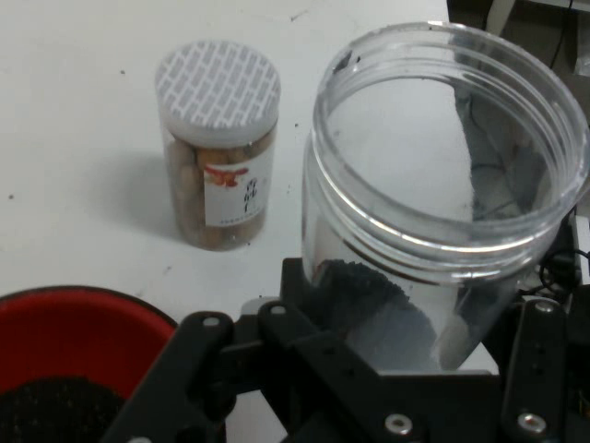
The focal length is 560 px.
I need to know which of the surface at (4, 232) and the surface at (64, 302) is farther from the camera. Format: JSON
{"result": "surface at (4, 232)"}
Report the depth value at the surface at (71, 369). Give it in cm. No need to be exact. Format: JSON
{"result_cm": 30}
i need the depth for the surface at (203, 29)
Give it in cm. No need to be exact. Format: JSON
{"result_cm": 49}
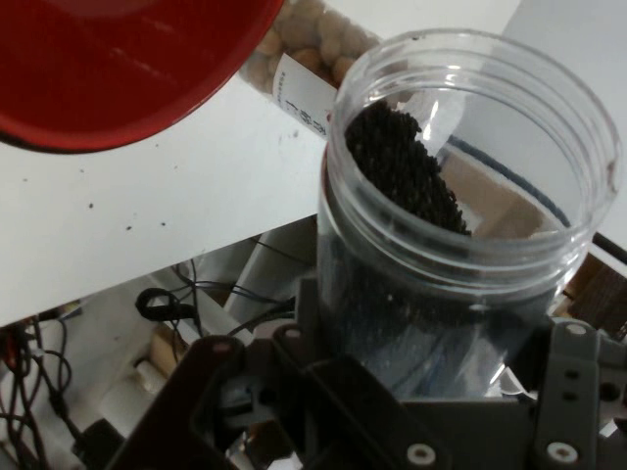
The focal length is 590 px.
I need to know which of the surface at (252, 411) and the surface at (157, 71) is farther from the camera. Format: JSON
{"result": "surface at (157, 71)"}
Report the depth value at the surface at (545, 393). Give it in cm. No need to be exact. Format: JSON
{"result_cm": 11}
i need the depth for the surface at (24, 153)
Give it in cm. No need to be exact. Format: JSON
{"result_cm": 27}
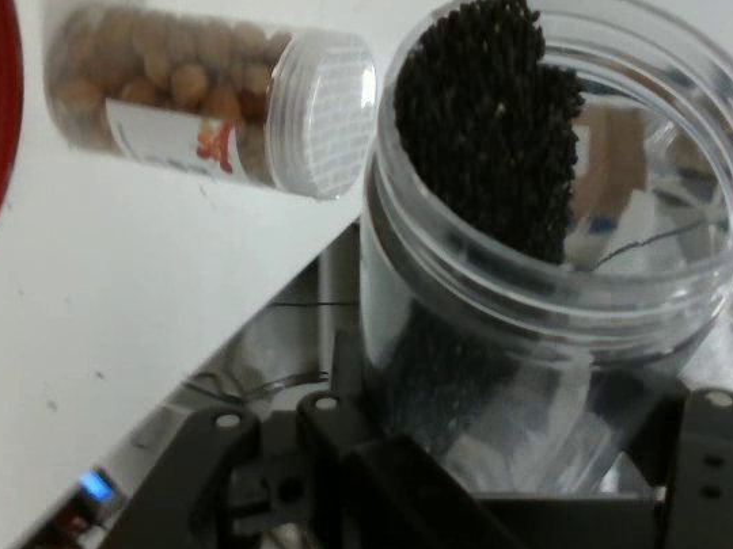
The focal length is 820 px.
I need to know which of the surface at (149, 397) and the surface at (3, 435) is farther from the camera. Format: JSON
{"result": "surface at (149, 397)"}
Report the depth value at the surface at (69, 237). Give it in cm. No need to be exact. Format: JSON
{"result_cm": 37}
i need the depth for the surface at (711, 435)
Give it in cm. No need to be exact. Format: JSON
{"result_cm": 13}
